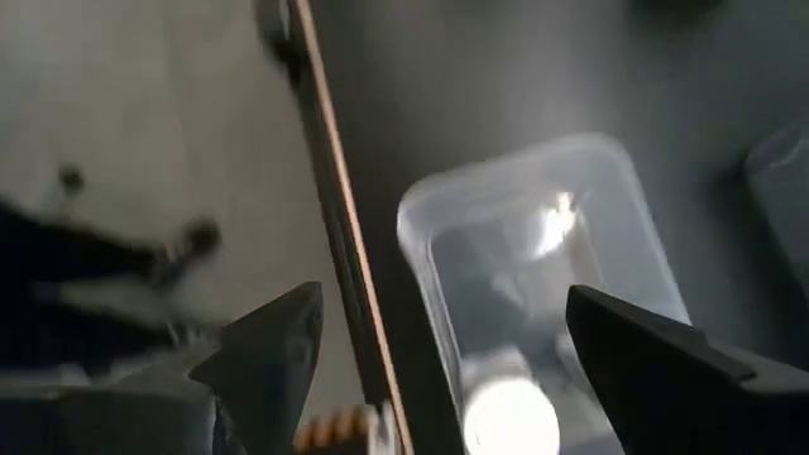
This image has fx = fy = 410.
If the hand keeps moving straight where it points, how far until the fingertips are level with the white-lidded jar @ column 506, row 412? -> 7.0 centimeters
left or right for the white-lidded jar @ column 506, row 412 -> right
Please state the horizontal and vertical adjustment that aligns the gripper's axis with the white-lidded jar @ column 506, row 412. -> right: 4.2 centimeters, then down: 10.8 centimeters
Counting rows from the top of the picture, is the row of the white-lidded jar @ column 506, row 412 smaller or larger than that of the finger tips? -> larger
